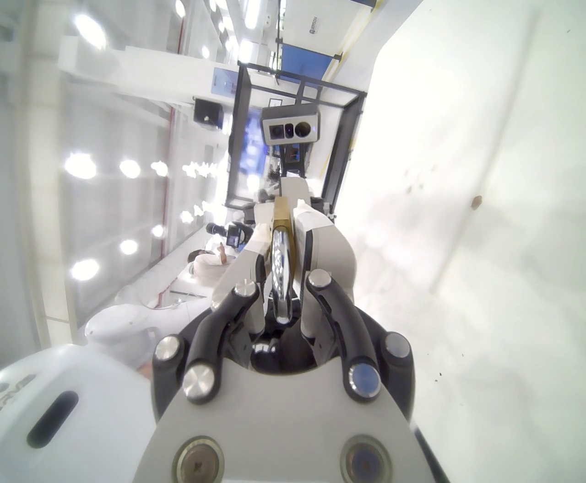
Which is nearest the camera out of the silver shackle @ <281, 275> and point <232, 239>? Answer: The silver shackle @ <281, 275>
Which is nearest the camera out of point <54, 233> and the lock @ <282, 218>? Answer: The lock @ <282, 218>
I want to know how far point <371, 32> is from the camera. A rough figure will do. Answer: 226 cm
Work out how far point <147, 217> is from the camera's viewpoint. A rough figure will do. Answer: 496 cm
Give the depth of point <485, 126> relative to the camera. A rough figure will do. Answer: 21 cm
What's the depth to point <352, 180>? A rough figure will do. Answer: 57 cm
